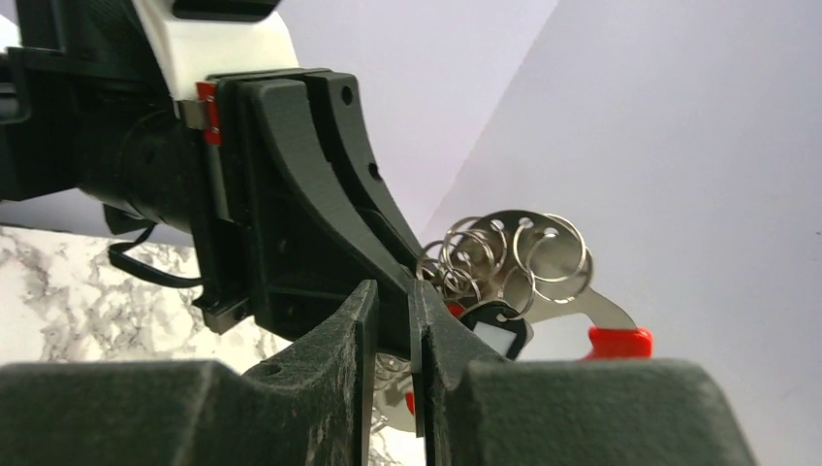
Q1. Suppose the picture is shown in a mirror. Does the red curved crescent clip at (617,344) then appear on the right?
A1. No

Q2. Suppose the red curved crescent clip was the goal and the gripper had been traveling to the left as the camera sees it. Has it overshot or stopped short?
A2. Overshot

